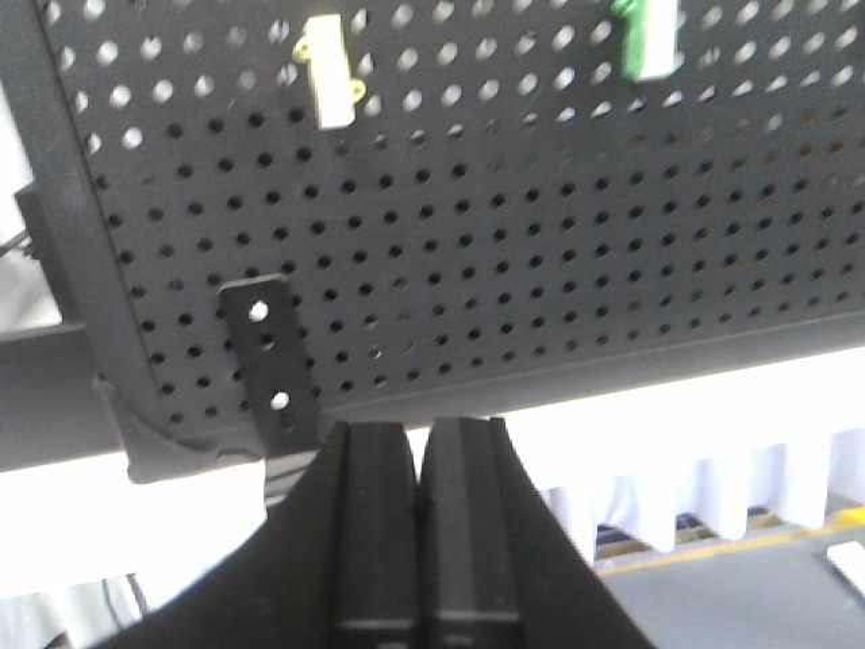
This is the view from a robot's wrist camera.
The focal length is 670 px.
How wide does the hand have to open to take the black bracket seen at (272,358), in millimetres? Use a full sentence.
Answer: The span of the black bracket seen at (272,358) from edge to edge is 31 millimetres.
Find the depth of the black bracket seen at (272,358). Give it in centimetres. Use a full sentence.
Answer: The depth of the black bracket seen at (272,358) is 30.5 centimetres.
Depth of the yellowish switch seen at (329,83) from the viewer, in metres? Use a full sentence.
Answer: From where the picture was taken, the yellowish switch seen at (329,83) is about 0.254 metres away.
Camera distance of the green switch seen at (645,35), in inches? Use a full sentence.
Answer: From the lens, the green switch seen at (645,35) is about 10.3 inches away.
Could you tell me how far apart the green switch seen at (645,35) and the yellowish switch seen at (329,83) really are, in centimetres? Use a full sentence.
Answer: The estimated distance from the yellowish switch seen at (329,83) to the green switch seen at (645,35) is 12.4 centimetres.
